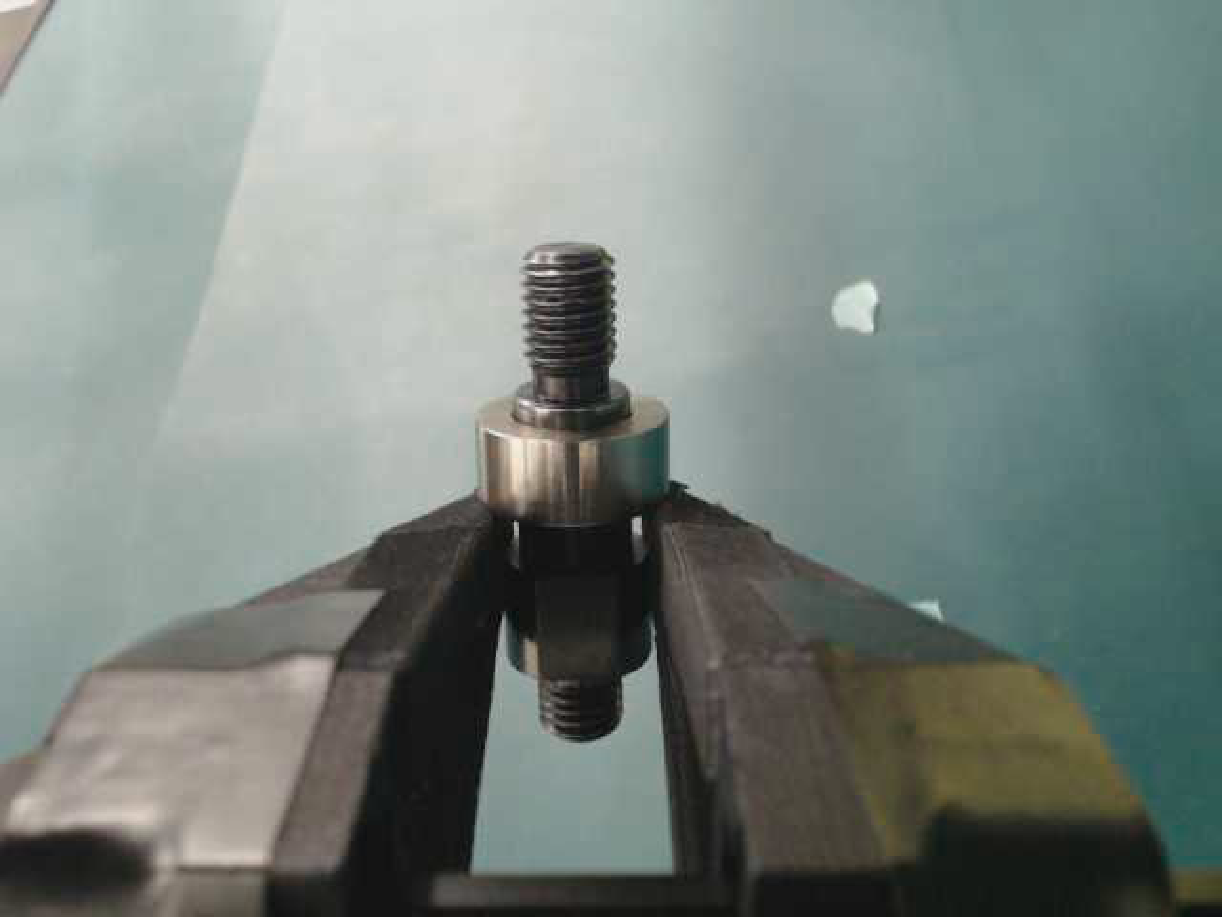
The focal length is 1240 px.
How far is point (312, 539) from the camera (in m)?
0.274
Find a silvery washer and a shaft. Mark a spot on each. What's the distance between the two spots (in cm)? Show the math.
Silvery washer: at (573, 455), depth ~ 14.5 cm
Shaft: at (569, 325), depth ~ 14.5 cm
Gap in the image plane ~ 1.5 cm
Depth gap = 14.5 - 14.5 = 0.0 cm
Distance = sqrt(gap in the image plane**2 + depth gap**2) = sqrt(1.5**2 + 0.0**2) = 1.5 cm
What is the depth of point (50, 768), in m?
0.069
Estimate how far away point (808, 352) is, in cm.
28.4
